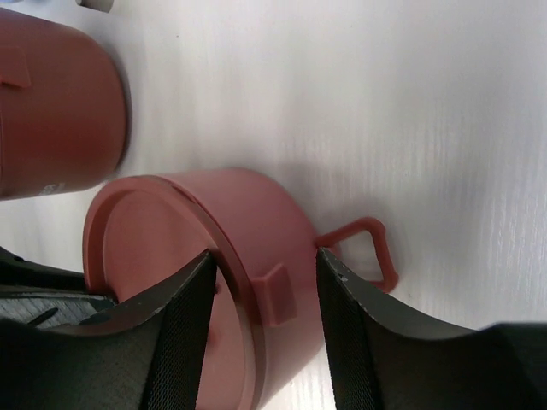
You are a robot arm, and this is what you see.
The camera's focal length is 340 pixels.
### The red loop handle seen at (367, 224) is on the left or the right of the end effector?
Right.

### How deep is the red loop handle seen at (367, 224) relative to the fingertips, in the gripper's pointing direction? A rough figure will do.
2 centimetres.

